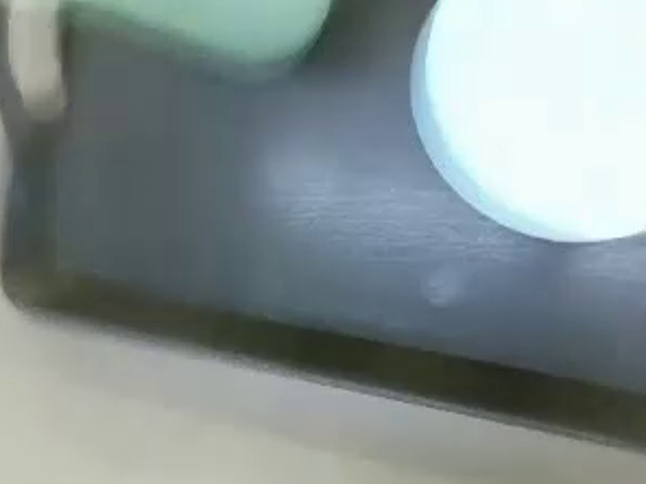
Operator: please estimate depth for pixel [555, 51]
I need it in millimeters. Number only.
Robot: 279
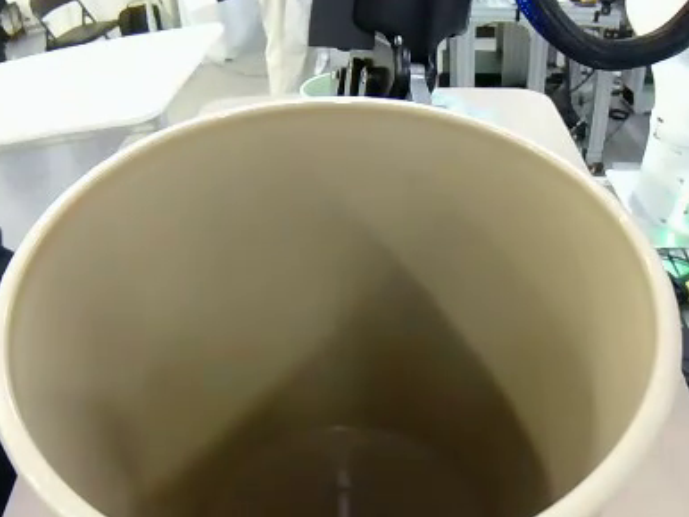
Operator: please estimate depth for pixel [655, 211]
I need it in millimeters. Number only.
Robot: 954
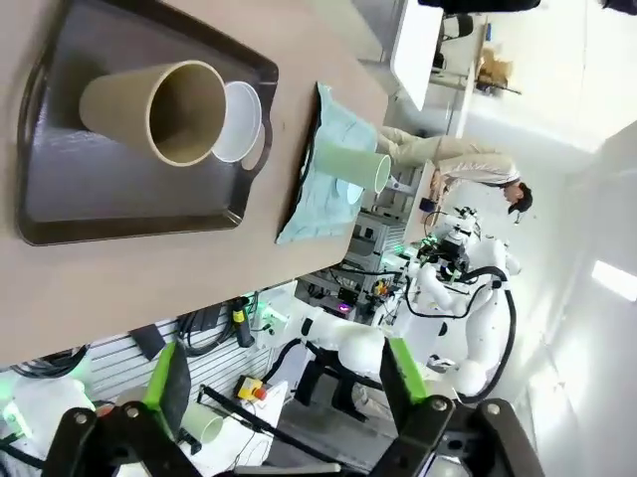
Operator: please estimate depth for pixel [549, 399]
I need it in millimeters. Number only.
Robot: 2612
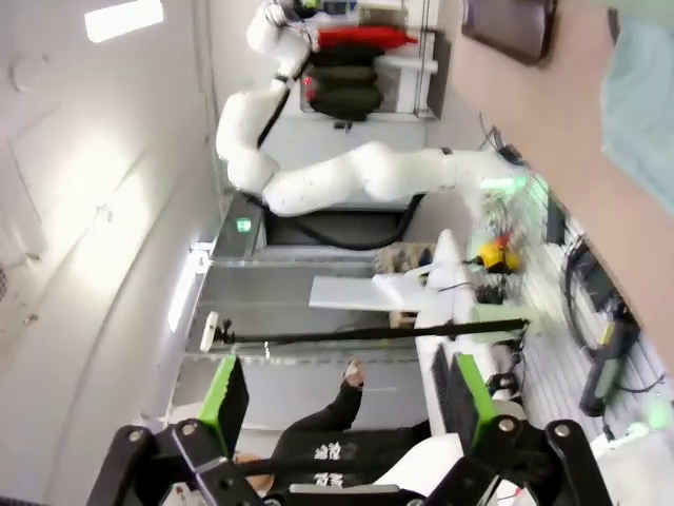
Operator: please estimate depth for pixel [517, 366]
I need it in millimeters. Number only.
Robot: 877
